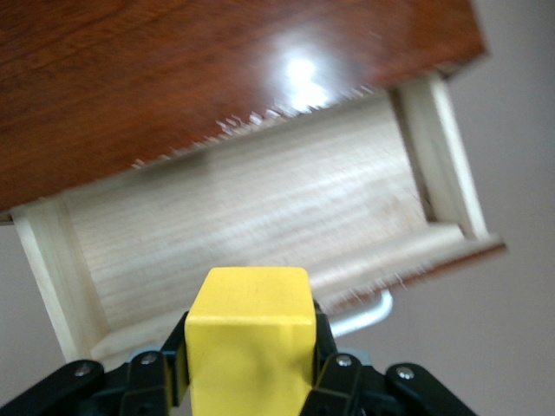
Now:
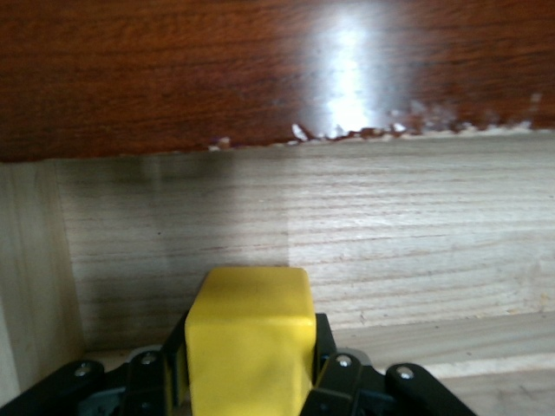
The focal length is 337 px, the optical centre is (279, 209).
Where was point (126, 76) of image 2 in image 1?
[90, 147]
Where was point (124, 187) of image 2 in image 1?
[112, 217]
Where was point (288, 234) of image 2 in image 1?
[220, 220]
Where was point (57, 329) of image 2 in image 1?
[89, 313]
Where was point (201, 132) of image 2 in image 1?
[128, 161]
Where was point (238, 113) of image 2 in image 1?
[142, 149]
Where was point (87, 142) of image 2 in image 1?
[79, 180]
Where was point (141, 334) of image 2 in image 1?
[144, 311]
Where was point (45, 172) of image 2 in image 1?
[64, 219]
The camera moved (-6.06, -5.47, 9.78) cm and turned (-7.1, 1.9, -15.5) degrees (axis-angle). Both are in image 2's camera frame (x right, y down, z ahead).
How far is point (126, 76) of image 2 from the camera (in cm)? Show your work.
In image 1: (90, 147)
Lens distortion: small
With the camera's turn undone = (90, 147) rotated by (7.1, -1.9, 15.5) degrees = (98, 48)
Parallax in x = 98 - 126 = -28 px
Pixels from centre = 98 - 279 = -181 px
Depth = (focal length * move right - pixels from centre * move ahead) / parallax = (337 * (-6.06) - (-181) * 9.78) / (-28) = (-2042.22 - (-1770.18)) / (-28) = -272.04 / (-28) = 9.7 cm
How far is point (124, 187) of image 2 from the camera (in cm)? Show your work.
In image 1: (112, 217)
Lens distortion: small
With the camera's turn undone = (112, 217) rotated by (7.1, -1.9, 15.5) degrees = (105, 127)
Parallax in y = 127 - 187 = -60 px
Pixels from centre = 127 - 209 = -82 px
Depth = (focal length * move down - pixels from centre * move ahead) / parallax = (337 * (-5.47) - (-82) * 9.78) / (-60) = (-1843.39 - (-801.96)) / (-60) = -1041.43 / (-60) = 17.4 cm
